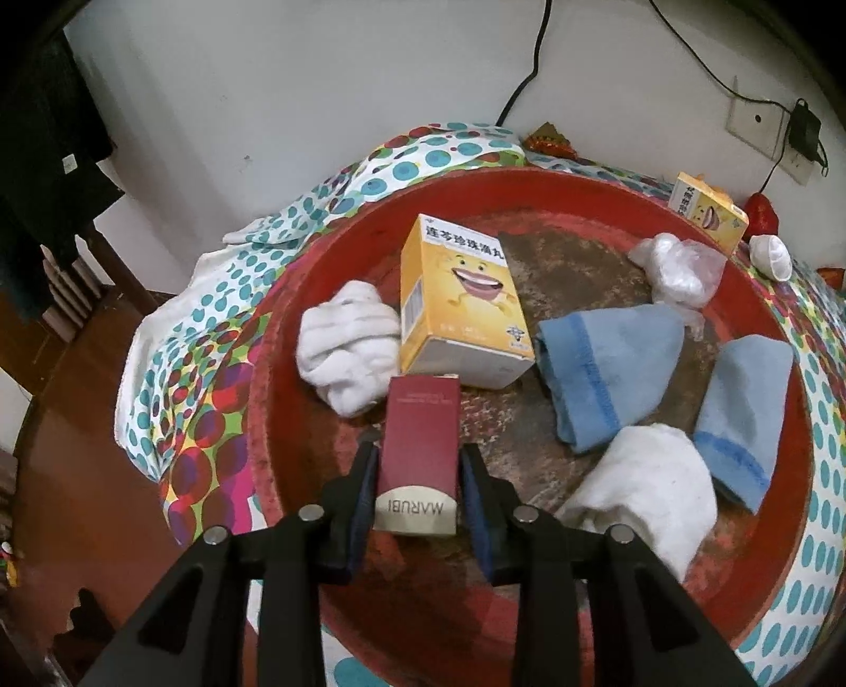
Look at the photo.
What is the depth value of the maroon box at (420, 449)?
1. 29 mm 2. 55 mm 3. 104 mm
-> 3
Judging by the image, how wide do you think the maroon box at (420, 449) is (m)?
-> 0.026 m
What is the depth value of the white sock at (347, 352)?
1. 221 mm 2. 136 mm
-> 2
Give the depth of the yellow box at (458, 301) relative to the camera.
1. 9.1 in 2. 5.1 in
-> 2
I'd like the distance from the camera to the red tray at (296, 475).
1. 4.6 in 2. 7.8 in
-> 1
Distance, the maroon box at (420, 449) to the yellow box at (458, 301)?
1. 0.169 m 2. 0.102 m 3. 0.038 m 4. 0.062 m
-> 4
